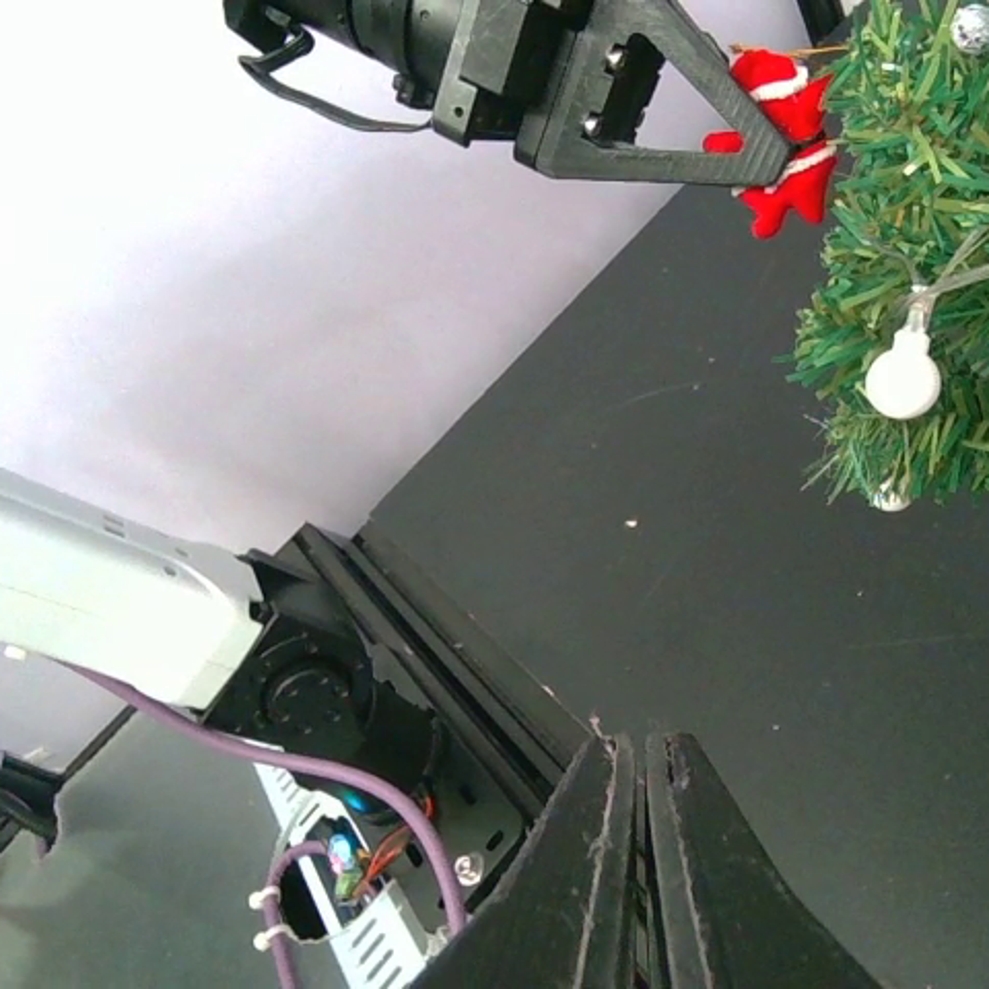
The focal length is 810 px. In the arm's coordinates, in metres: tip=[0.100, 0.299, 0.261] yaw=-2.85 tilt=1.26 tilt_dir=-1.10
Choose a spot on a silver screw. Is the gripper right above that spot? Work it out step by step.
Silver screw: pixel (470, 864)
Going straight down, the gripper lands: below the image
Error right in the image ~ -0.224 m
Error up in the image ~ 0.100 m
Image right, in the arm's axes = (cos(yaw), sin(yaw)) = (cos(-2.85), sin(-2.85)) = (-0.958, -0.287)
Image up, in the arm's axes = (-sin(yaw), cos(yaw)) = (0.287, -0.958)
Move = error right * image right + error up * image up = -0.224 * (-0.958, -0.287) + 0.100 * (0.287, -0.958) = (0.243, -0.032) m
Target = tip + move = (0.100, 0.299) + (0.243, -0.032) = (0.343, 0.267) m
Length of the move = sqrt(0.243**2 + (-0.032)**2) = 0.245 m
Lined up (within 0.02 m)? 0.245 >= 0.02, so no
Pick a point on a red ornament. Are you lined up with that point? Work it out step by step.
Red ornament: pixel (777, 81)
Going straight down, the gripper lands: below the image
Error right in the image ~ 0.039 m
Error up in the image ~ 0.227 m
Image right, in the arm's axes = (cos(yaw), sin(yaw)) = (cos(-2.85), sin(-2.85)) = (-0.958, -0.287)
Image up, in the arm's axes = (-sin(yaw), cos(yaw)) = (0.287, -0.958)
Move = error right * image right + error up * image up = 0.039 * (-0.958, -0.287) + 0.227 * (0.287, -0.958) = (0.028, -0.229) m
Target = tip + move = (0.100, 0.299) + (0.028, -0.229) = (0.128, 0.070) m
Length of the move = sqrt(0.028**2 + (-0.229)**2) = 0.231 m
Lined up (within 0.02 m)? 0.231 >= 0.02, so no
